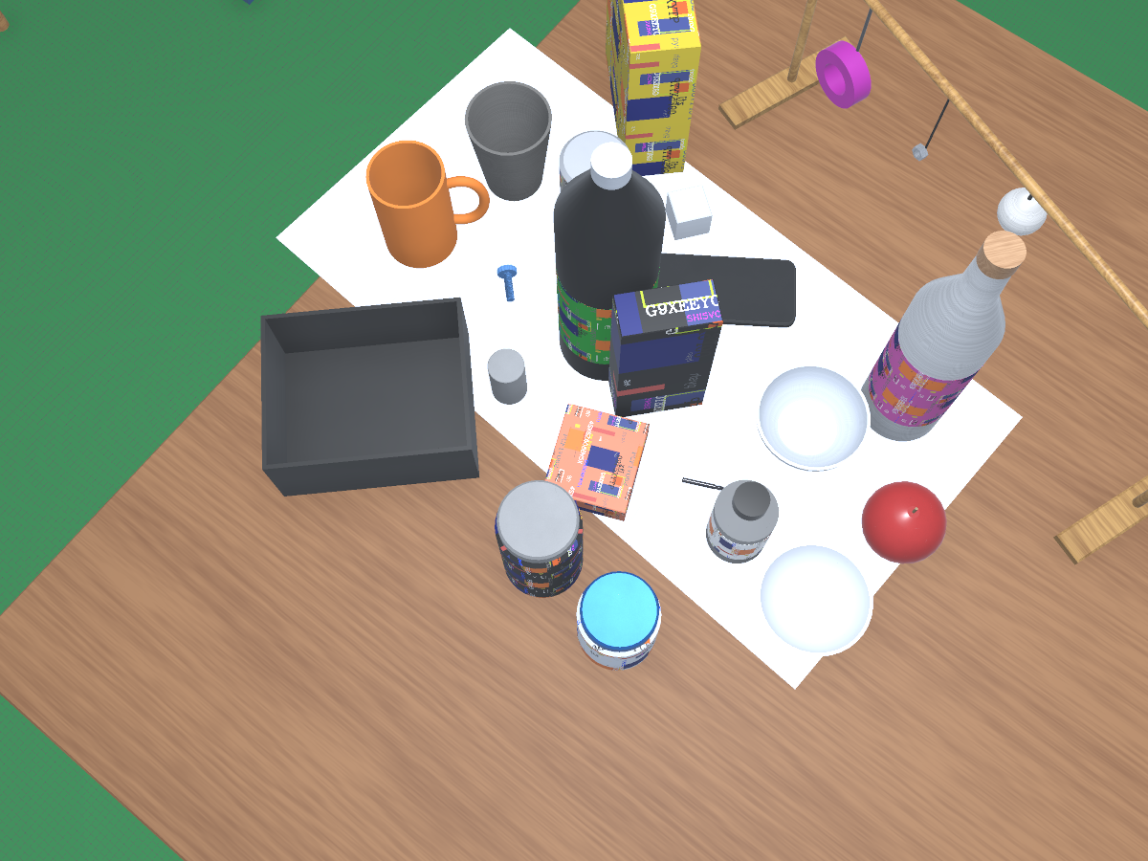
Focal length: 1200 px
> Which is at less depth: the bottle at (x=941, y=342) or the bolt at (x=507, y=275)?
Looks like the bottle.
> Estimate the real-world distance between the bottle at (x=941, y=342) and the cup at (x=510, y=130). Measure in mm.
It's about 492 millimetres.
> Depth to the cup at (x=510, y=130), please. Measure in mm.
It's roughly 1190 millimetres from the lens.
